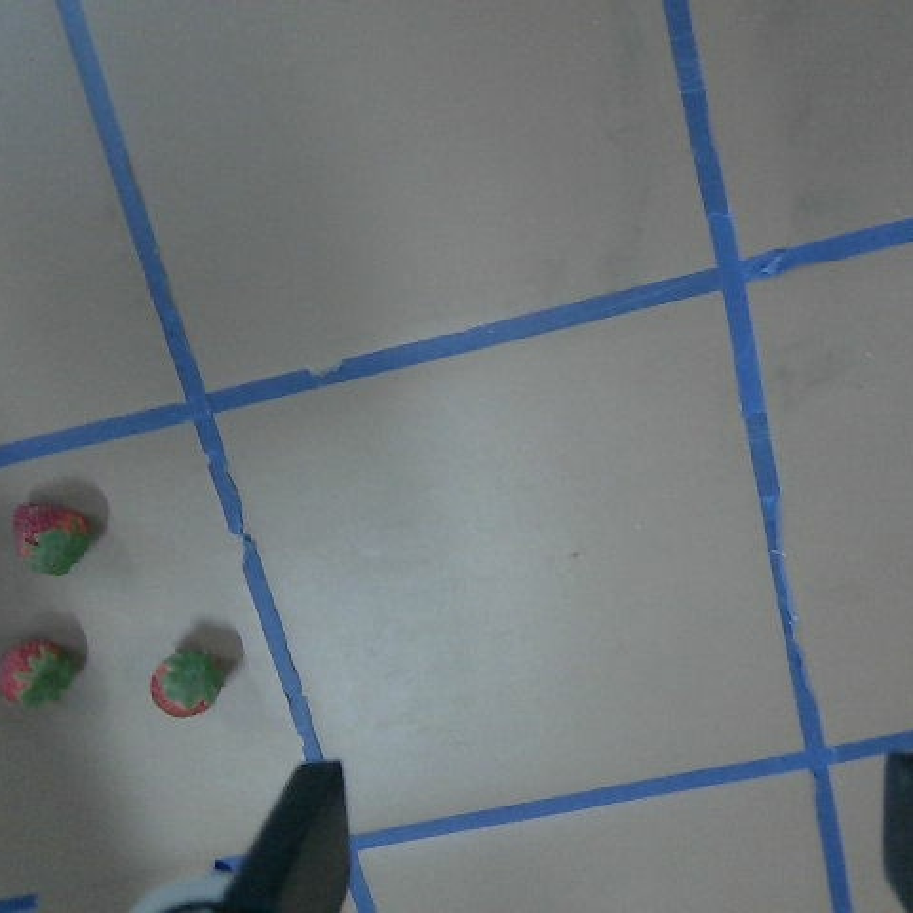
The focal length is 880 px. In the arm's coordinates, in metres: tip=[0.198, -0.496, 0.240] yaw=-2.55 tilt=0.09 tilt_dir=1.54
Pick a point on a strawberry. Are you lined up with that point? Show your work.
Strawberry: pixel (38, 670)
Going straight down, the gripper lands at: (603, 489)
Error right in the image ≈ -0.266 m
Error up in the image ≈ -0.079 m
Image right, in the arm's axes = (cos(yaw), sin(yaw)) = (cos(-2.55), sin(-2.55)) = (-0.830, -0.558)
Image up, in the arm's axes = (-sin(yaw), cos(yaw)) = (0.558, -0.830)
Move = error right × image right + error up × image up = -0.266 × (-0.830, -0.558) + (-0.079) × (0.558, -0.830) = (0.177, 0.214) m
Goal = tip + move = (0.198, -0.496) + (0.177, 0.214) = (0.375, -0.282) m
Distance to move = √(0.177² + 0.214²) = 0.278 m
Lined up (within 0.02 m)? 0.278 ≥ 0.02, so no
